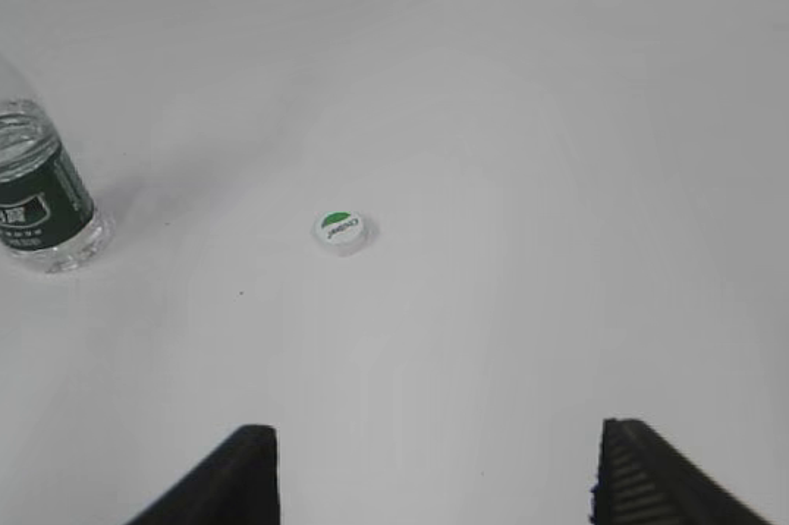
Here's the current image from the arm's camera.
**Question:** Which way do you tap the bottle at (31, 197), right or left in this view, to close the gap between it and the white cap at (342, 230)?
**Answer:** right

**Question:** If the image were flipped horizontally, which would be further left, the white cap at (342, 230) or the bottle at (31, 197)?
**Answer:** the white cap

